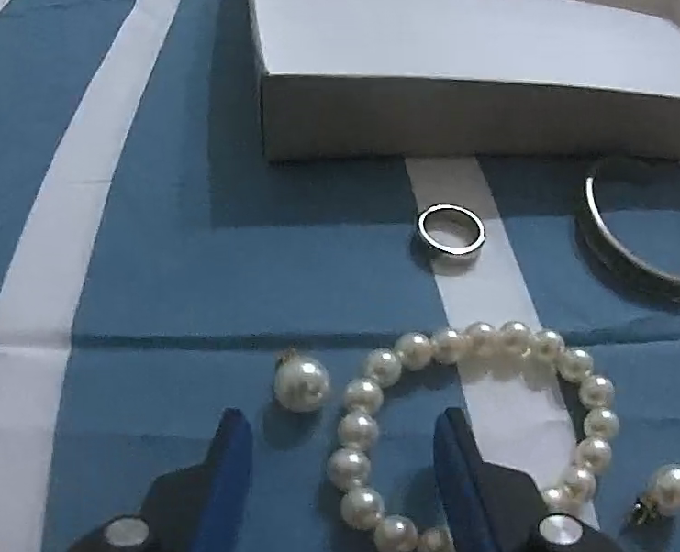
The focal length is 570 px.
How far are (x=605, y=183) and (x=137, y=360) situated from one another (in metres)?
0.18

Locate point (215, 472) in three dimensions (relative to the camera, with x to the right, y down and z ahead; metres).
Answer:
(-0.022, 0.034, 0.093)

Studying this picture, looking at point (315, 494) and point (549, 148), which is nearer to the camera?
point (315, 494)

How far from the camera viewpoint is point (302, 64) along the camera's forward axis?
0.24m

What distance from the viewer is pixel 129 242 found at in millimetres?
165

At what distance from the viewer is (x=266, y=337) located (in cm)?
14.6

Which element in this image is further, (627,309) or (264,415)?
(627,309)

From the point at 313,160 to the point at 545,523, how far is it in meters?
0.15

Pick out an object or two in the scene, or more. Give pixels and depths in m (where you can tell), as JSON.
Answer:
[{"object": "pearl earring", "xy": [669, 489], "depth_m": 0.113}, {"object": "loose pearl", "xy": [302, 385], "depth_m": 0.129}, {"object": "ring", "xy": [451, 232]}, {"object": "shallow grey box", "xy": [531, 122], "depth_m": 0.189}, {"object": "pearl bracelet", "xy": [586, 388]}]

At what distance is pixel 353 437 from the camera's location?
0.12 m

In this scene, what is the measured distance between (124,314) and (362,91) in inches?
3.90

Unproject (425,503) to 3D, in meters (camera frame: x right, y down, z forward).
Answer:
(0.019, 0.051, 0.119)

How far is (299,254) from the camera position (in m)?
0.17

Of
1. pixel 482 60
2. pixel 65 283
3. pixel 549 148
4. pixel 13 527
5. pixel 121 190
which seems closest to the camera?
pixel 13 527

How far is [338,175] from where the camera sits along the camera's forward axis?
19.0cm

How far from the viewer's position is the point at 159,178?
185 millimetres

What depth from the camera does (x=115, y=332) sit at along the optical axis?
0.470 feet

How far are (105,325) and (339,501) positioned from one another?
3.08 inches
